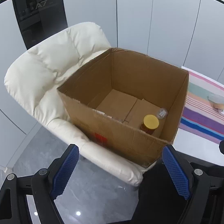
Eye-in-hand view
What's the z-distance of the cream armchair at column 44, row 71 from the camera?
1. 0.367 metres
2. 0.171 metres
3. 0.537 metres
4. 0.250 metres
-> 1
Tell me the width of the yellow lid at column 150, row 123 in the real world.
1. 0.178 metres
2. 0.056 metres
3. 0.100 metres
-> 2
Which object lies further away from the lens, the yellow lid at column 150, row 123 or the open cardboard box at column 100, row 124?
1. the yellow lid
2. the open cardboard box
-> 1
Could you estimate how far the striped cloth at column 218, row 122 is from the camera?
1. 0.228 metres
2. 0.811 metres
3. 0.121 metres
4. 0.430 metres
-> 4
